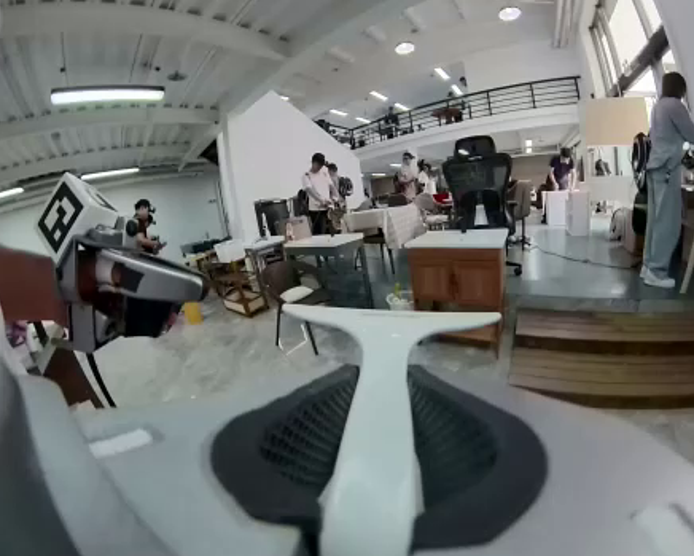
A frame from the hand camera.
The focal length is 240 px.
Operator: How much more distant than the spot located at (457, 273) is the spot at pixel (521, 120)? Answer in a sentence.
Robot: Compared with the spot located at (457, 273), the spot at pixel (521, 120) is farther from the lens by 334cm.
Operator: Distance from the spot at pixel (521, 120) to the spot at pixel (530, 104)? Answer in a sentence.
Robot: The estimated distance from the spot at pixel (521, 120) to the spot at pixel (530, 104) is 60cm.
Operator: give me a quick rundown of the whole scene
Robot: It's a wide-angle view of a big, bright indoor workspace with a white beamed ceiling and a railed upper level at the back. Desks, chairs and other furniture are spread around the floor, and several people are standing at different spots. Wooden steps on the right lead up to a raised floor area.
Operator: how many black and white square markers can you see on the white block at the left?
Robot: There's one marker clearly visible on it.
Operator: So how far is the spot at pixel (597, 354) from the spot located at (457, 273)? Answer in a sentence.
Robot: The straight-line distance between the spot at pixel (597, 354) and the spot located at (457, 273) is 105cm.
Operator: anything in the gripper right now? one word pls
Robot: Nothing
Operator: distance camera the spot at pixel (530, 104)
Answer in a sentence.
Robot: The spot at pixel (530, 104) is at a depth of 448cm.
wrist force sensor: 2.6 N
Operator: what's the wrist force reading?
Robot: The wrist force sensor reads 2.6 N.
